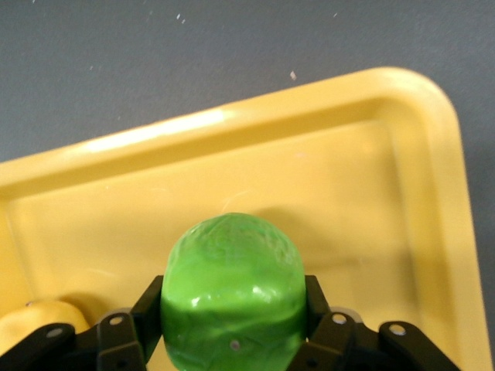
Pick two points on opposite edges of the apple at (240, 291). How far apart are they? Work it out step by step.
Real size: about 6.2 cm
Opposite edges: (162, 291), (306, 291)
Size in the image = 306 - 162 = 144 px
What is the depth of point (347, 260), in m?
0.189
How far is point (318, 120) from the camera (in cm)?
17.4
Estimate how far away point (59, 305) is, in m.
0.217
